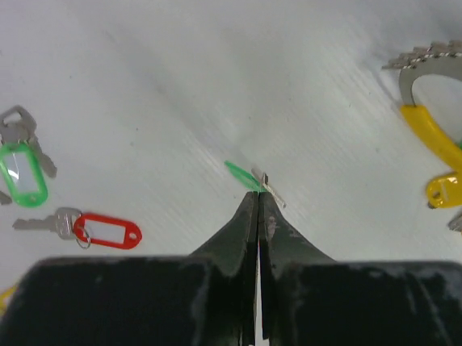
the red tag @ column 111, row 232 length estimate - 5.0 centimetres
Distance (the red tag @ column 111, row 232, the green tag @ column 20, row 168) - 7.5 centimetres
